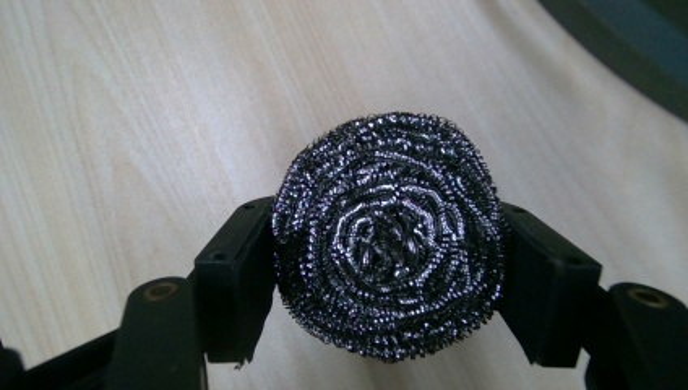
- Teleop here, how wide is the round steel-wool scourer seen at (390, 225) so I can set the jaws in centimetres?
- 4.9 cm
